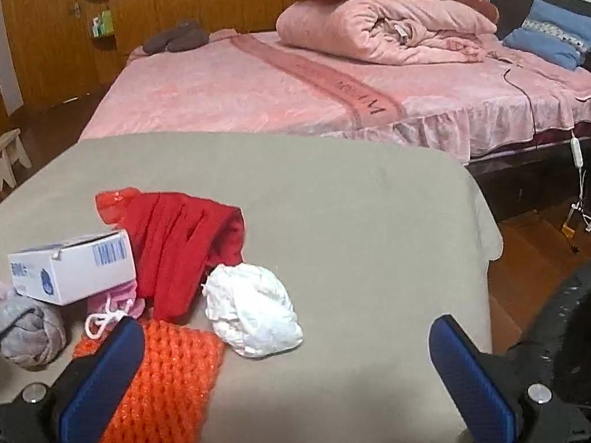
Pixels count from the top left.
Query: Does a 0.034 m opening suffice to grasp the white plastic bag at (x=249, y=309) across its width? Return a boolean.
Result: false
